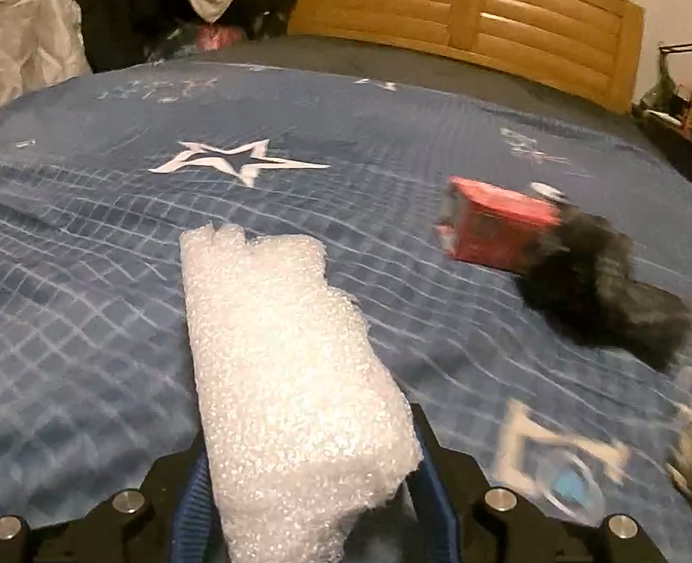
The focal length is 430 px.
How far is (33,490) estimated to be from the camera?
3.50 inches

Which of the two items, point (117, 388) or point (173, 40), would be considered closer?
point (117, 388)

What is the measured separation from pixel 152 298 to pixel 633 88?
1.992 metres

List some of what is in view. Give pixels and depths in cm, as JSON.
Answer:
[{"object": "blue checked bed", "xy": [47, 303], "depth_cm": 16.3}]

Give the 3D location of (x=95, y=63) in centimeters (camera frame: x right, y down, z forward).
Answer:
(-82.3, -76.0, 113.0)

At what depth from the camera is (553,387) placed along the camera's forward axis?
0.557 ft

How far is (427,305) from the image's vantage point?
204 mm

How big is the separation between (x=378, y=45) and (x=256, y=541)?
181.1 centimetres

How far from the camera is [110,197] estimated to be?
0.855 feet

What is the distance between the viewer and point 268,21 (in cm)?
154.0

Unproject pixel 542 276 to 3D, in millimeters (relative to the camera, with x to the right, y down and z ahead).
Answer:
(106, -4, 215)

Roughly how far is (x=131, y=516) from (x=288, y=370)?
0.048 metres

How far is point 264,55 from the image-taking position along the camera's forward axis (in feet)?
3.626

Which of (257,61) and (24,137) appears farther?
(257,61)

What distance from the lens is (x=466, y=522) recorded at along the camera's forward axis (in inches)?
2.71

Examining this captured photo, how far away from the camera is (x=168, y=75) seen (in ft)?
2.381

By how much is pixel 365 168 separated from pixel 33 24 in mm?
1143
